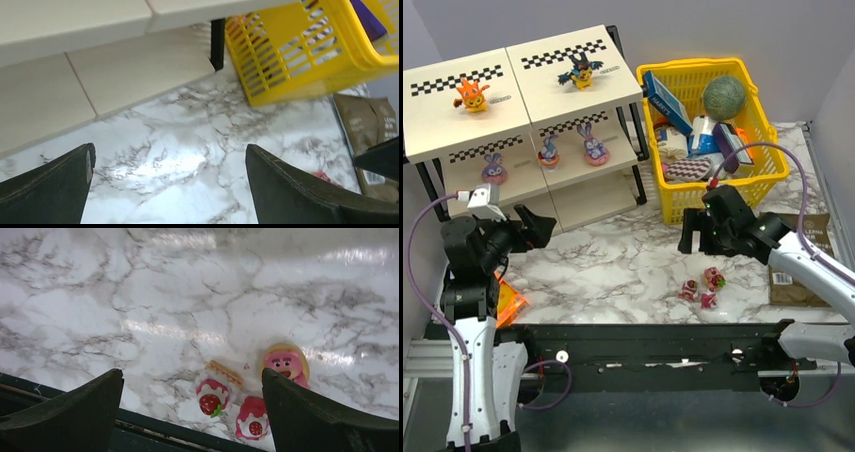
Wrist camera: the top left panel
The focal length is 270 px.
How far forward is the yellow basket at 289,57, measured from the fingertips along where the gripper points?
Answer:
around 260 mm
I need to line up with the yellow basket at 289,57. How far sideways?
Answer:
right: 178 mm
